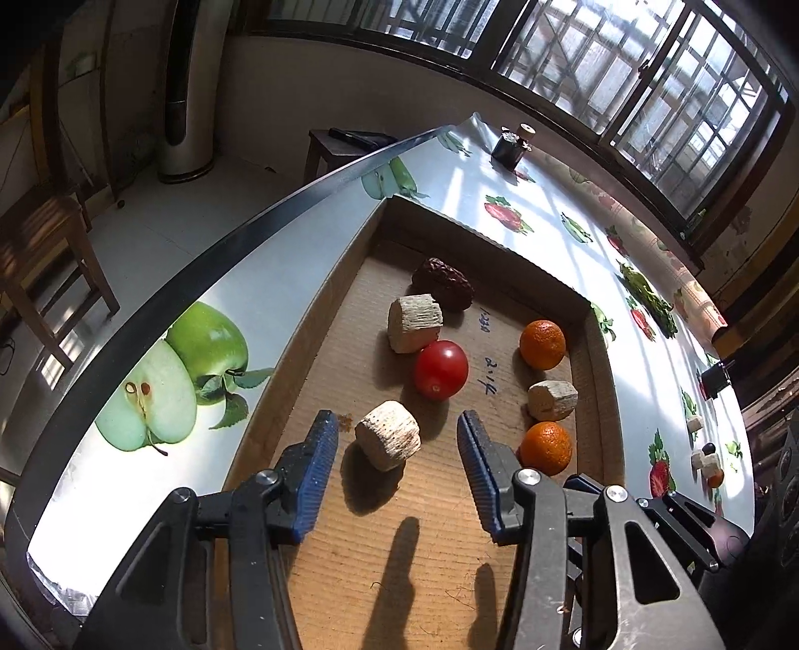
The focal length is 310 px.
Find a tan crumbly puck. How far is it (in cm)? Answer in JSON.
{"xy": [387, 434], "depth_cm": 12.3}
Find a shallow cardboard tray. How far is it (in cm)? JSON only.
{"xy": [398, 565], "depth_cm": 11.4}
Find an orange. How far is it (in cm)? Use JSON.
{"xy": [545, 450], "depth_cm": 14.7}
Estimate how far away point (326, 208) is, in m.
0.20
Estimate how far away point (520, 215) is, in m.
0.37
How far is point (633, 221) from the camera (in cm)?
50.9
